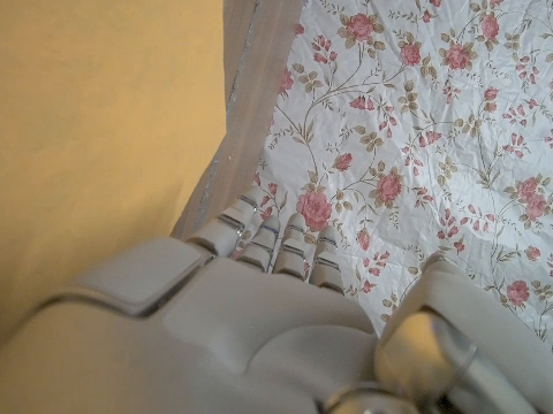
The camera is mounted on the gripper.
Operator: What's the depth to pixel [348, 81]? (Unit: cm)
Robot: Pixel [348, 81] sits about 55.9 centimeters away.
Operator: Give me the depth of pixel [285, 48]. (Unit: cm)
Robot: I'd say 49.7 centimeters.
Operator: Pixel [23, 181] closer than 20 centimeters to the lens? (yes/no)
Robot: Yes.
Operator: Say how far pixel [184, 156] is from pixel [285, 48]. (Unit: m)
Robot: I get 0.381 meters.
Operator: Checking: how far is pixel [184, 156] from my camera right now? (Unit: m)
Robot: Approximately 0.214 meters.
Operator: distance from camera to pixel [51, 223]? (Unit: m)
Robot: The depth is 0.116 meters.
